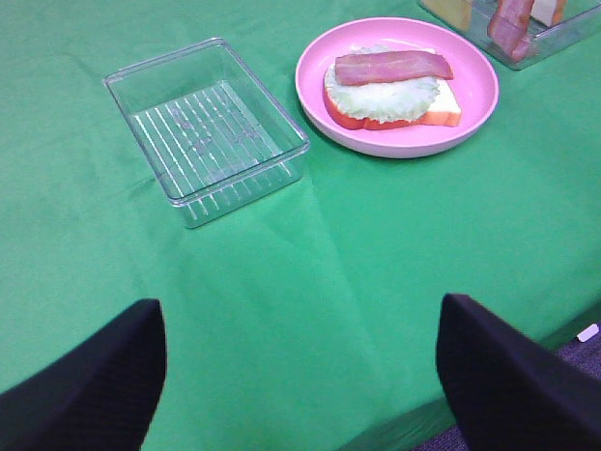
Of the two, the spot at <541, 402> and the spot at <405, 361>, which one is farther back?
The spot at <405, 361>
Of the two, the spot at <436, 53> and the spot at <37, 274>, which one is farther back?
The spot at <436, 53>
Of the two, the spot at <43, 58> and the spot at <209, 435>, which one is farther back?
The spot at <43, 58>
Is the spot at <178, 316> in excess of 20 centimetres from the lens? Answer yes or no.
Yes
